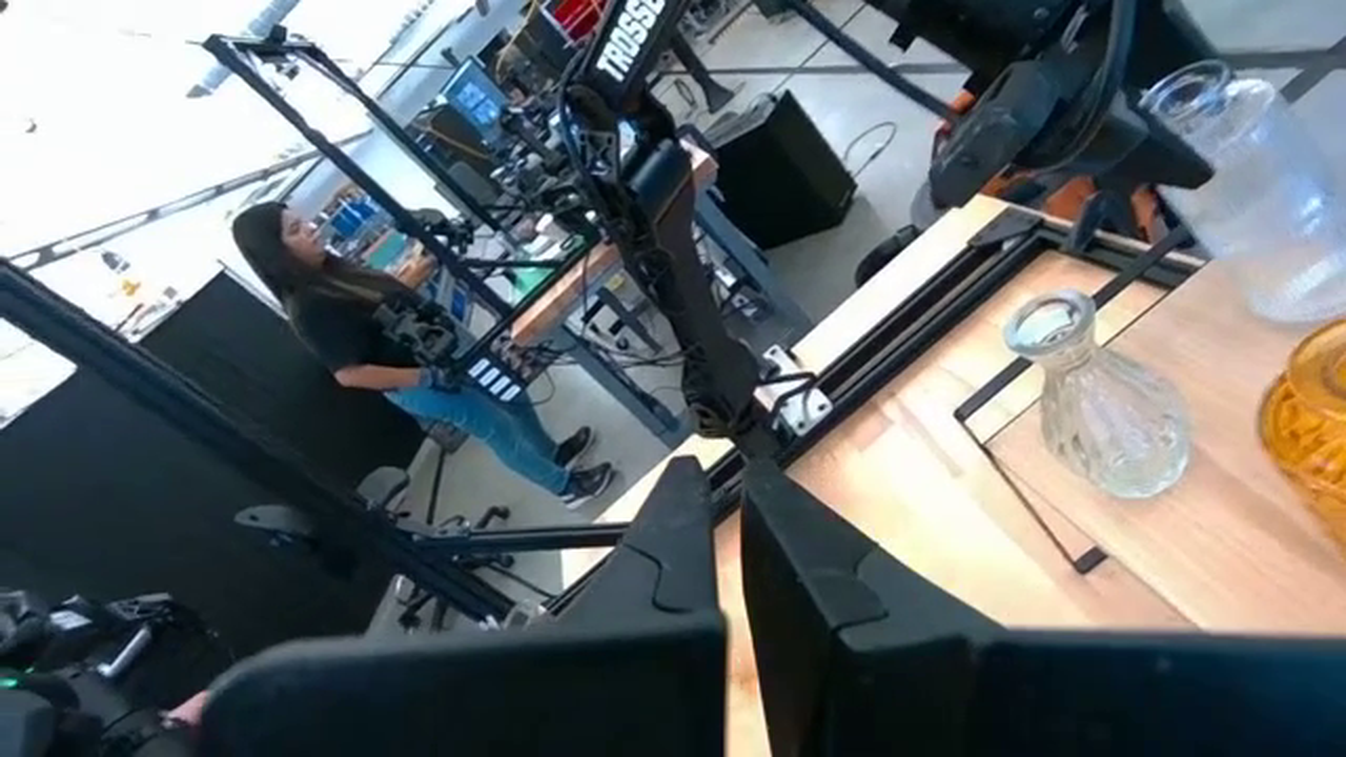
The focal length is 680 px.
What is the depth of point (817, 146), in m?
2.82
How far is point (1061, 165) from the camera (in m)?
0.29
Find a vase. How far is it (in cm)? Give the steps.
Pixel: (1115, 411)
Opposite edges: (1048, 442), (1132, 362)
Apparent span = √((1132 − 1048)² + (442 − 362)²) = 116 px
Real span ≈ 5.1 cm
Depth = focal length × real span / apparent span = 680 × 5.1 / 116 = 29.9 cm
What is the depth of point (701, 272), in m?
0.62
